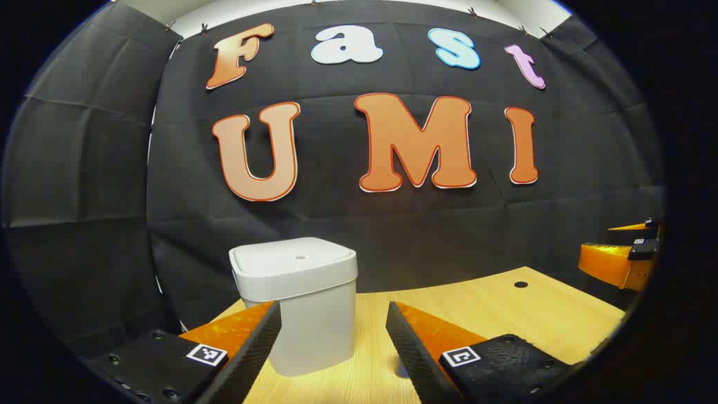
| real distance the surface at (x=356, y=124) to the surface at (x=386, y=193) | 17.4 centimeters |
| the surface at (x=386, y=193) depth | 46.3 centimeters |
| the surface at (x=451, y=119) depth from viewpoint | 43.2 centimeters |
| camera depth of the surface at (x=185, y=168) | 43.9 centimeters |
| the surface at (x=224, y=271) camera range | 47.7 centimeters |
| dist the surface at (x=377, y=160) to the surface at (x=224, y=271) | 49.0 centimeters |
